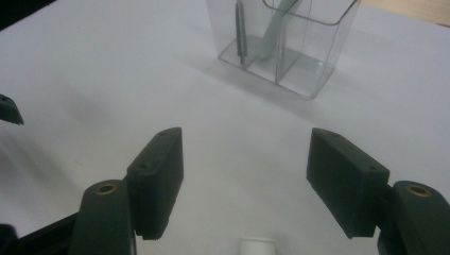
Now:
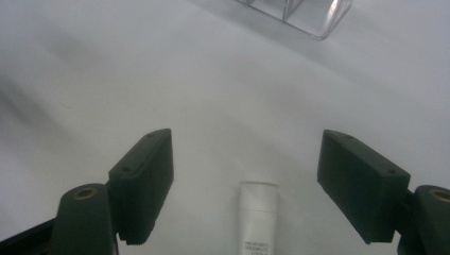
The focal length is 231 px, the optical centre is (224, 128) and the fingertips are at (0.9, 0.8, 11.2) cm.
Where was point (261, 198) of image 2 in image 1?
[261, 252]
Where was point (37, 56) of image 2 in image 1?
[58, 118]
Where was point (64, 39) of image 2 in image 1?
[83, 102]
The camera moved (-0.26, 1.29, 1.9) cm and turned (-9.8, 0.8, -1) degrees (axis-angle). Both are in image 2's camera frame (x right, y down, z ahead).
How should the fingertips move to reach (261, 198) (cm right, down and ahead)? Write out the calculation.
Match in image 1: (261, 252)
Lens distortion: small
Corrected for the turn = (261, 252) rotated by (9.8, -0.8, 1) degrees = (253, 205)
Parallax in x = 253 - 261 = -8 px, too small to triangulate
Estimated depth ≈ 13.9 cm
Right of the camera = (x - centre x) * depth / focal length = (261 - 224) * 13.9 / 231 = 2.2 cm
Down from the camera = (y - centre y) * depth / focal length = (198 - 128) * 13.9 / 231 = 4.2 cm
From the fingertips = (right, down, depth) - fingertips = (2.2, 4.2, 13.9) - (0.9, 0.8, 11.2) = (1.3, 3.4, 2.7) cm
Between the fingers? no
